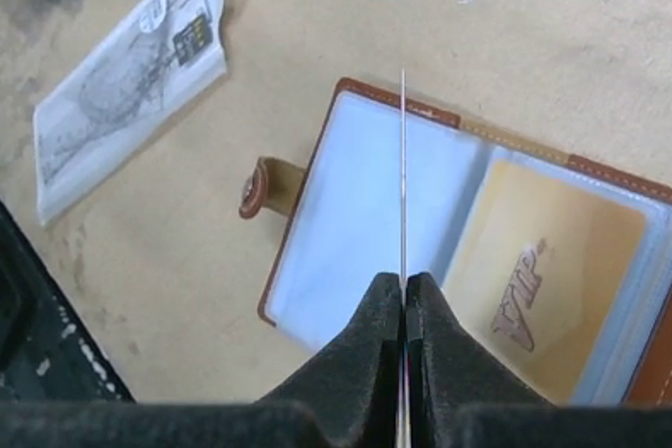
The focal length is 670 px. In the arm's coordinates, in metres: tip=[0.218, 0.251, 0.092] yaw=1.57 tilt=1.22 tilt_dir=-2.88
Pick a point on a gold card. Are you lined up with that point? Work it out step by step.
Gold card: pixel (546, 247)
Spot straight below the gripper: (537, 309)
Error right in the image ≈ 0.004 m
Error up in the image ≈ 0.019 m
Image right, in the arm's axes = (cos(yaw), sin(yaw)) = (cos(1.57), sin(1.57)) = (0.001, 1.000)
Image up, in the arm's axes = (-sin(yaw), cos(yaw)) = (-1.000, 0.001)
Move = error right · image right + error up · image up = 0.004 · (0.001, 1.000) + 0.019 · (-1.000, 0.001) = (-0.019, 0.004) m
Target = tip + move = (0.218, 0.251) + (-0.019, 0.004) = (0.199, 0.255) m
Distance to move = √((-0.019)² + 0.004²) = 0.019 m
Lined up (within 0.02 m)? 0.019 < 0.02, so yes
